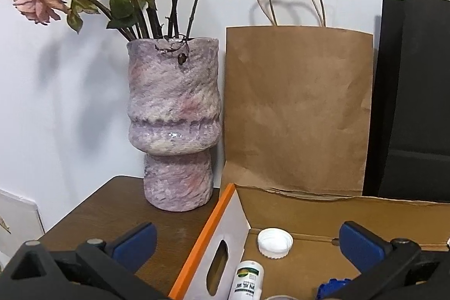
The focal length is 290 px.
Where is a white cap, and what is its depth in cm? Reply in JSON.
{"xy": [275, 242], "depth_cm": 32.5}
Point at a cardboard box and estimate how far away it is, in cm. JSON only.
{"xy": [235, 223], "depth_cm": 32.3}
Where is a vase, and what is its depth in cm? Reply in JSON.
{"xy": [173, 127], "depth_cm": 35.1}
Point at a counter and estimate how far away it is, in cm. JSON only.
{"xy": [104, 216], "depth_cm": 38.1}
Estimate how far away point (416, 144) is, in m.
0.31
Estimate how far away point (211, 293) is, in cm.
22.7
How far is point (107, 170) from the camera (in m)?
0.55
